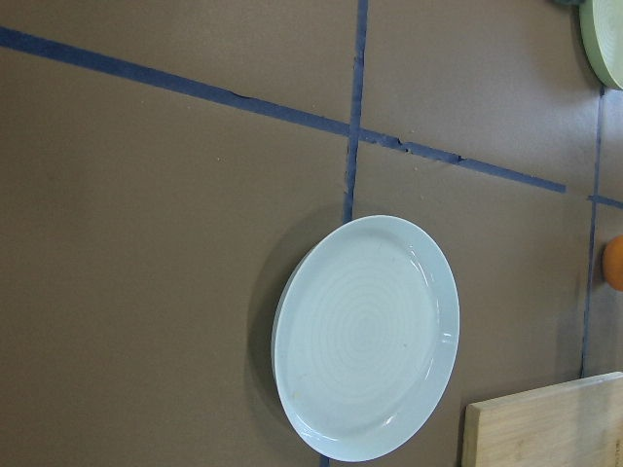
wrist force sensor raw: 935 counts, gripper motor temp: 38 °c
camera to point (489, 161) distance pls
About 44.7 cm.

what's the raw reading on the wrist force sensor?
935 counts

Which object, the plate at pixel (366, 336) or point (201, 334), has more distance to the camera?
It would be the plate at pixel (366, 336).

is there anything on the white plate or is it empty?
the white plate is empty.

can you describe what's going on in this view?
a white oval-looking plate sits on a brown surface marked with dark blue lines. there's part of a light wooden board at the bottom right, something orange and rounded at the right edge, and part of a pale green dish in the top right corner.

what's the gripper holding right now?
no gripper fingers are in view, and nothing can be seen being held.

